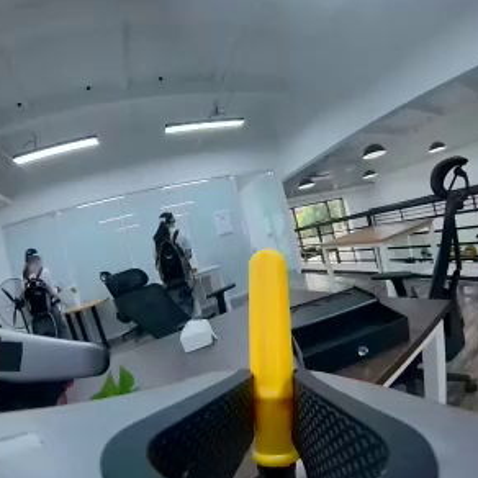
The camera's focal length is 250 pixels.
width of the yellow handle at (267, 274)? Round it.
About 0.02 metres across.
